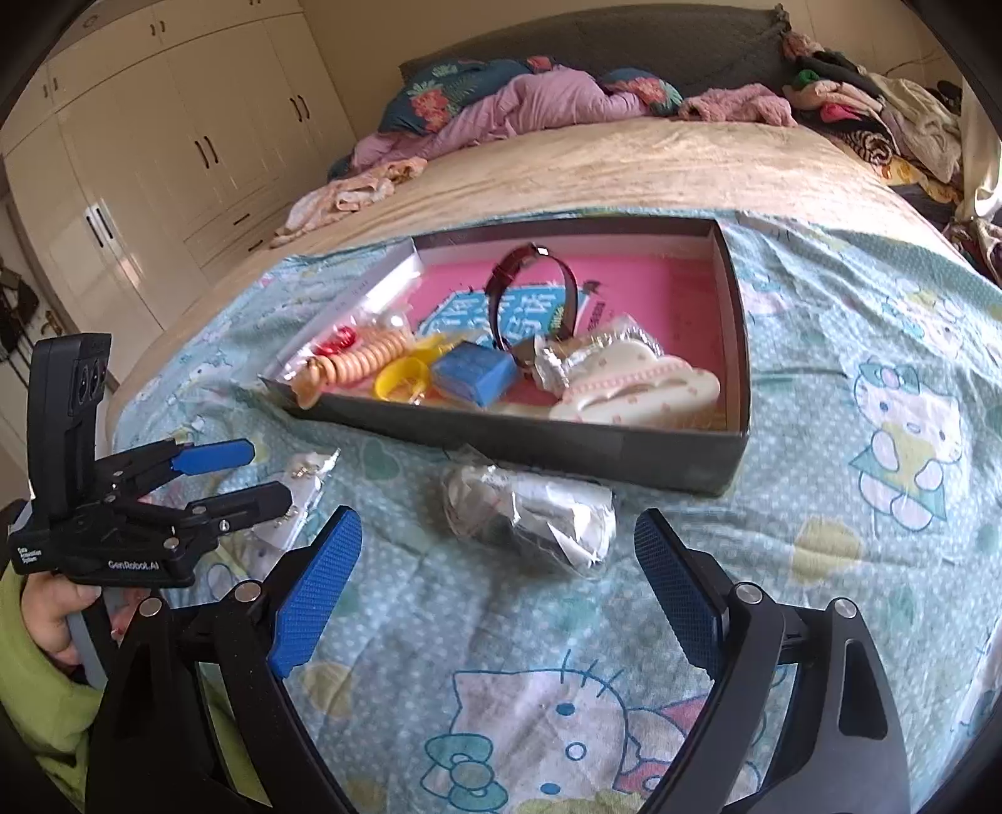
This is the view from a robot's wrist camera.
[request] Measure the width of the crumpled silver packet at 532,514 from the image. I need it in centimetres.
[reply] 3.1 centimetres
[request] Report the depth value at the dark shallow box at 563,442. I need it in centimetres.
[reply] 15.2 centimetres
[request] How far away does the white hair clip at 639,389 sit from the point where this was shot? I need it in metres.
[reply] 0.157 metres
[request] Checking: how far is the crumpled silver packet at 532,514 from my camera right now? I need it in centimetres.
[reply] 14.2 centimetres
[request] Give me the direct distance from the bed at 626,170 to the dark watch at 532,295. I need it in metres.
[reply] 0.421 metres
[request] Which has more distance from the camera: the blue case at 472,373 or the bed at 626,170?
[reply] The bed
